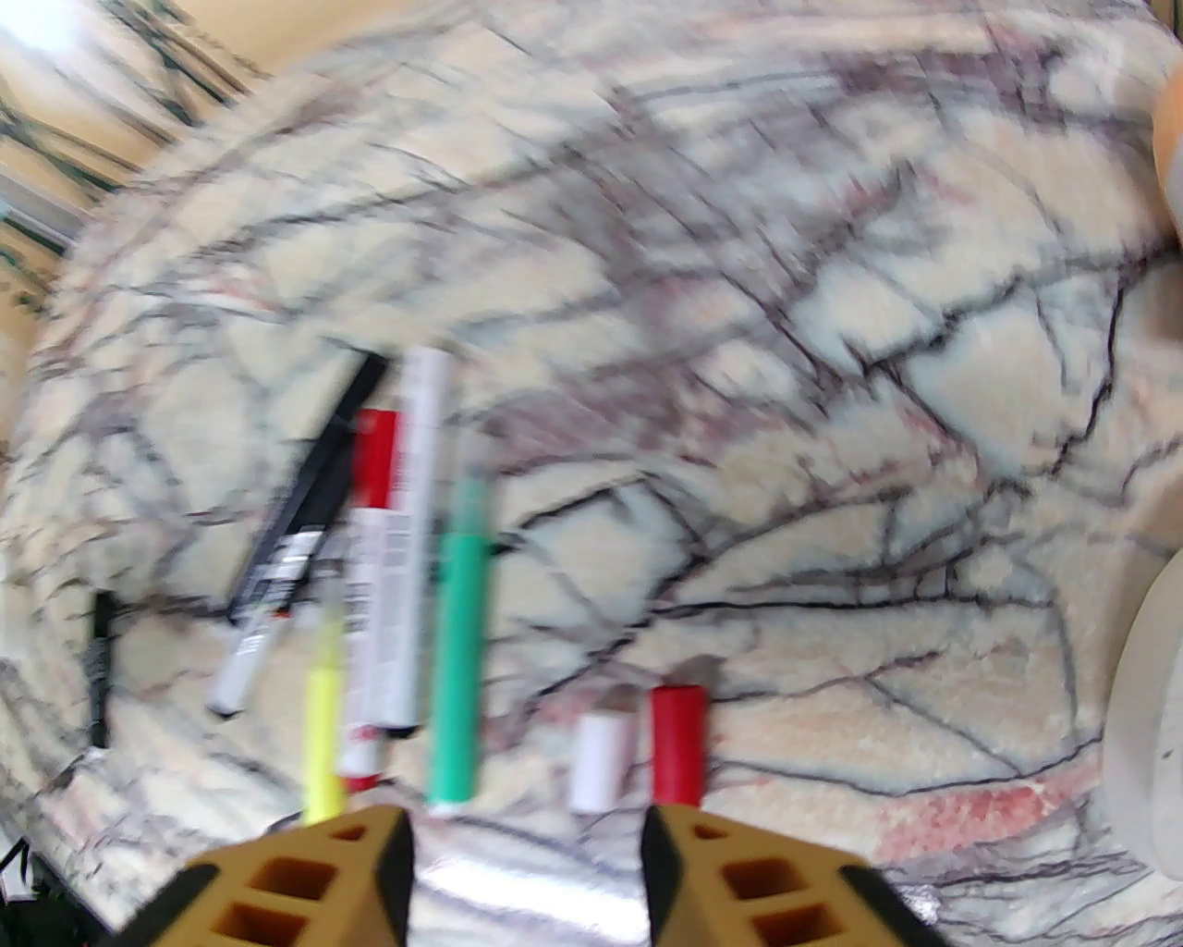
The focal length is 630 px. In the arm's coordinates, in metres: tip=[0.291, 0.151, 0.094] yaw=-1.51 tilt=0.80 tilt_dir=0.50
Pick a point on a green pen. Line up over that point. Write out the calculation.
Green pen: pixel (466, 544)
Where the gripper would land: (663, 715)
Error right in the picture ≈ -0.066 m
Error up in the picture ≈ 0.053 m
Picture right, in the arm's axes = (cos(yaw), sin(yaw)) = (cos(-1.51), sin(-1.51)) = (0.061, -0.998)
Picture up, in the arm's axes = (-sin(yaw), cos(yaw)) = (0.998, 0.061)
Move = error right · picture right + error up · picture up = -0.066 · (0.061, -0.998) + 0.053 · (0.998, 0.061) = (0.049, 0.069) m
New position = tip + move = (0.291, 0.151) + (0.049, 0.069) = (0.340, 0.220) m
Length of the move = √(0.049² + 0.069²) = 0.085 m
Lined up to begin with (within 0.02 m)? 0.085 ≥ 0.02, so no
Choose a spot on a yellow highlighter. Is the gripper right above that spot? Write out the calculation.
Yellow highlighter: pixel (326, 679)
Where the gripper would land: (663, 715)
Error right in the picture ≈ -0.126 m
Error up in the picture ≈ 0.004 m
Picture right, in the arm's axes = (cos(yaw), sin(yaw)) = (cos(-1.51), sin(-1.51)) = (0.061, -0.998)
Picture up, in the arm's axes = (-sin(yaw), cos(yaw)) = (0.998, 0.061)
Move = error right · picture right + error up · picture up = -0.126 · (0.061, -0.998) + 0.004 · (0.998, 0.061) = (-0.004, 0.126) m
New position = tip + move = (0.291, 0.151) + (-0.004, 0.126) = (0.287, 0.277) m
Length of the move = √((-0.004)² + 0.126²) = 0.126 m
Lined up (within 0.02 m)? 0.126 ≥ 0.02, so no
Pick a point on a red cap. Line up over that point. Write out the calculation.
Red cap: pixel (375, 472)
Where the gripper would land: (663, 715)
Error right in the picture ≈ -0.104 m
Error up in the picture ≈ 0.081 m
Picture right, in the arm's axes = (cos(yaw), sin(yaw)) = (cos(-1.51), sin(-1.51)) = (0.061, -0.998)
Picture up, in the arm's axes = (-sin(yaw), cos(yaw)) = (0.998, 0.061)
Move = error right · picture right + error up · picture up = -0.104 · (0.061, -0.998) + 0.081 · (0.998, 0.061) = (0.074, 0.109) m
New position = tip + move = (0.291, 0.151) + (0.074, 0.109) = (0.365, 0.260) m
Length of the move = √(0.074² + 0.109²) = 0.132 m
Lined up to begin with (within 0.02 m)? 0.132 ≥ 0.02, so no
